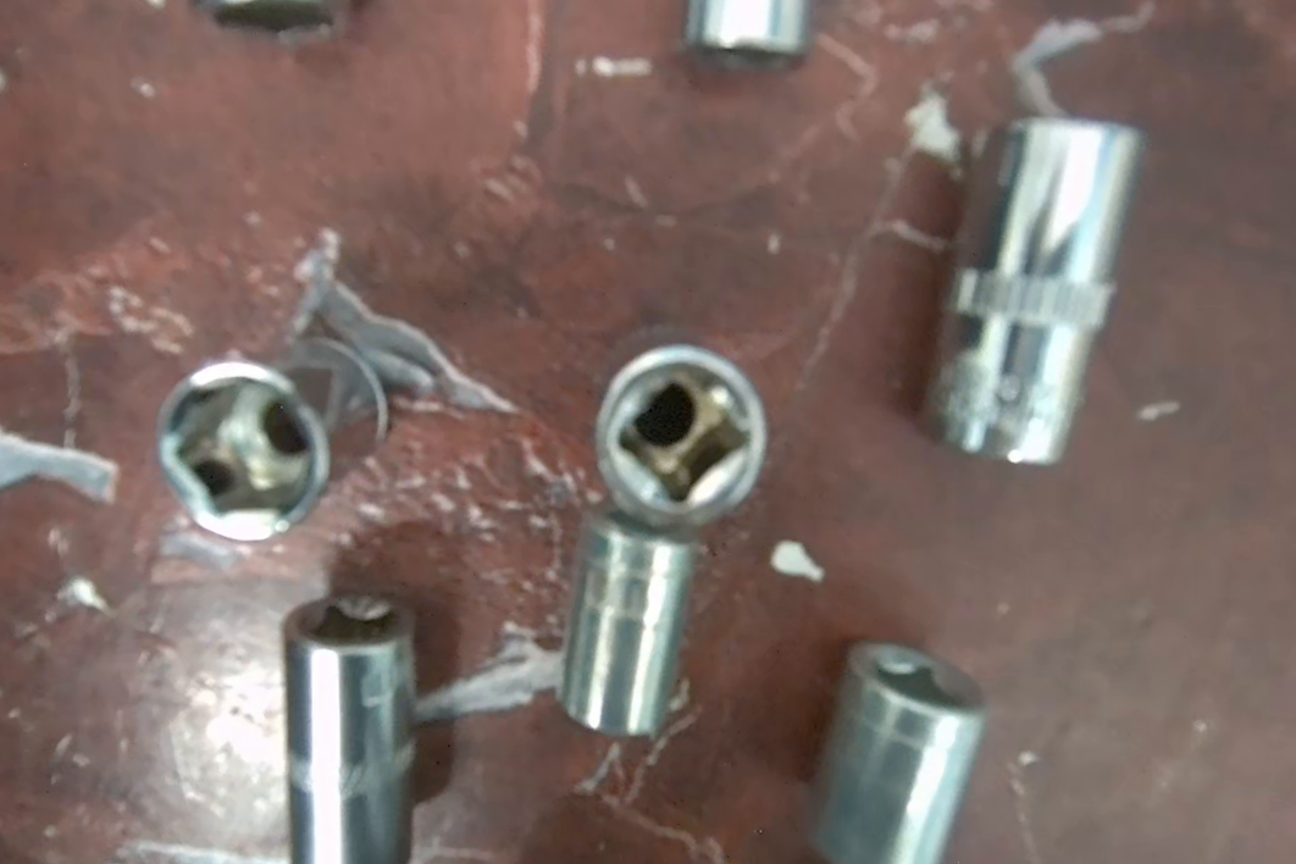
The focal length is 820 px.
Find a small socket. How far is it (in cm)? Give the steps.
Position in the image: (682, 417)
Edges: (596, 438), (766, 438)
Apparent size = 766 − 596 = 170 px
Real size ≈ 1.2 cm
Distance from the camera = focal length × real size / apparent size = 820 × 1.2 / 170 = 5.8 cm
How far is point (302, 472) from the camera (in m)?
0.064
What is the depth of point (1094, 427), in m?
0.082
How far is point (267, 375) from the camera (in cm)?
6.2
